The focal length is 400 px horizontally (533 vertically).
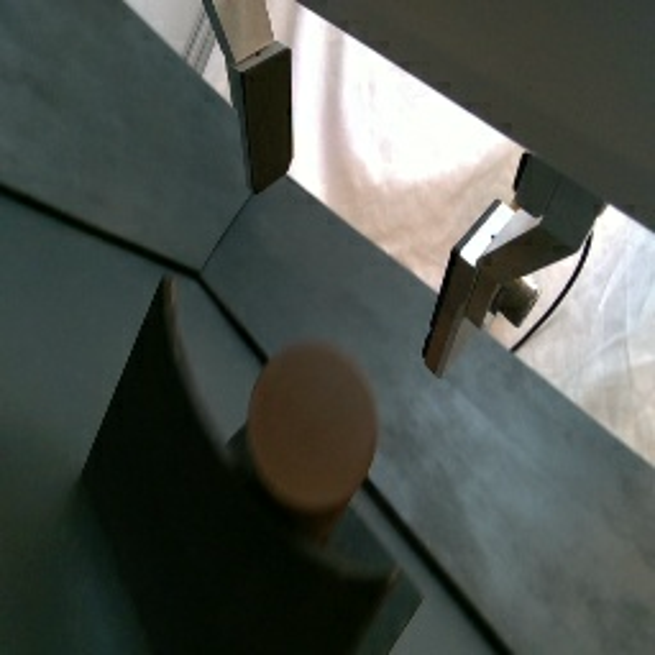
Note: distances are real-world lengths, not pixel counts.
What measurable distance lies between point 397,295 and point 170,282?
13.47 inches

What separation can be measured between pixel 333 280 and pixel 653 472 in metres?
0.336

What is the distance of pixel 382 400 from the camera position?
0.384 meters

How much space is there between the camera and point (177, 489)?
0.140m

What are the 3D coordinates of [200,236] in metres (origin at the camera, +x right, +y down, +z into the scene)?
(-0.147, -0.087, 0.496)

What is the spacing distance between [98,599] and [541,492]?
1.086ft

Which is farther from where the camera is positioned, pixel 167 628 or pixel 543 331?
pixel 543 331

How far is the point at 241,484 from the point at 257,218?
1.500 feet

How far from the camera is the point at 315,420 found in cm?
12.3

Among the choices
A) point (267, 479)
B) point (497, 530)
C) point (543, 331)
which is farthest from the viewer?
point (543, 331)

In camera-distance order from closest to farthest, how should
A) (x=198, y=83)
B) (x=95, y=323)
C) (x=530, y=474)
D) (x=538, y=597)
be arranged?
(x=95, y=323) < (x=538, y=597) < (x=530, y=474) < (x=198, y=83)

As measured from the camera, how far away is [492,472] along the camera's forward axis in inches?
13.57

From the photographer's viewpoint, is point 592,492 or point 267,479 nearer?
point 267,479

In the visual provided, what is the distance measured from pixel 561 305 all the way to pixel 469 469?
9.39 inches

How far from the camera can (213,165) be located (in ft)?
1.728

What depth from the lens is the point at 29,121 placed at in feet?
1.115

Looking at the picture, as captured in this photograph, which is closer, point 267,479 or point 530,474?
point 267,479

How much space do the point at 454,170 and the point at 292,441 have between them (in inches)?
21.20

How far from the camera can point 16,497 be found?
0.145m

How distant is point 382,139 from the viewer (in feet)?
2.126

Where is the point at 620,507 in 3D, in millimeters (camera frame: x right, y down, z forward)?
(249, 111, 329)

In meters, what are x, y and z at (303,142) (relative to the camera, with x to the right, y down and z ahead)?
(-0.030, -0.257, 0.727)

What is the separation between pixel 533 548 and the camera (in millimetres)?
309
